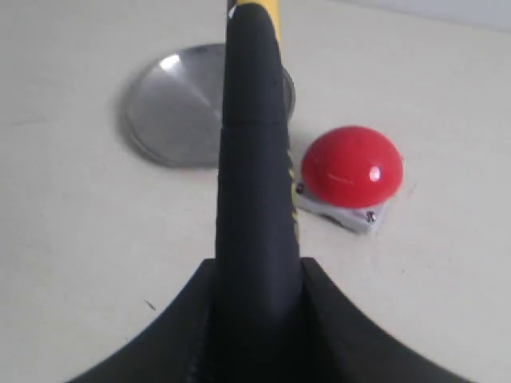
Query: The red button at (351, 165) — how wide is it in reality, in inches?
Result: Roughly 3.5 inches.
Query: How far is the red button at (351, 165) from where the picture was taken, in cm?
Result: Somewhere near 34.2 centimetres.
